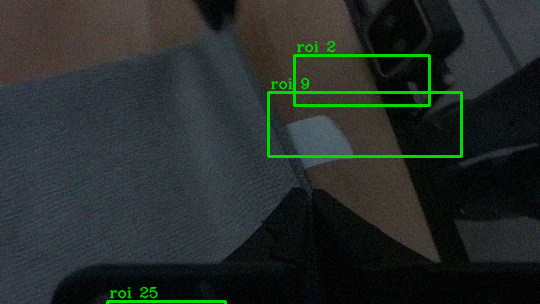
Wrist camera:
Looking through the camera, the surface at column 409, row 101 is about 8 inches away.
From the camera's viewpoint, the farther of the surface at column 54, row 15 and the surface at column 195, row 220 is the surface at column 54, row 15.
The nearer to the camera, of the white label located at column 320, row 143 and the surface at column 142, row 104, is the surface at column 142, row 104.
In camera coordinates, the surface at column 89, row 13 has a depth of 7 inches.
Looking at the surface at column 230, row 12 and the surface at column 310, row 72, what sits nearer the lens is the surface at column 230, row 12.
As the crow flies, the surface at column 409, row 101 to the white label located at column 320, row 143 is 3 inches.
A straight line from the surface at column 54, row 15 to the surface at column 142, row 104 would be 3 inches long.
